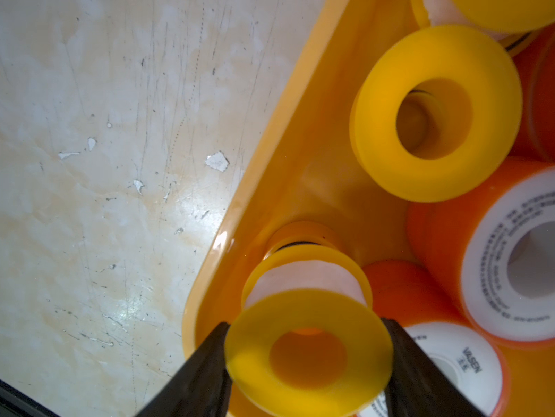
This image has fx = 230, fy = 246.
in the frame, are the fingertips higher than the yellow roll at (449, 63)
no

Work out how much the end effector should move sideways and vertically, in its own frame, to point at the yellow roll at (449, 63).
2.0in to the right, 3.6in up

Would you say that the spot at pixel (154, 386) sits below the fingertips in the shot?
yes

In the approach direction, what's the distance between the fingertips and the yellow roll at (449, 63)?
about 1.4in

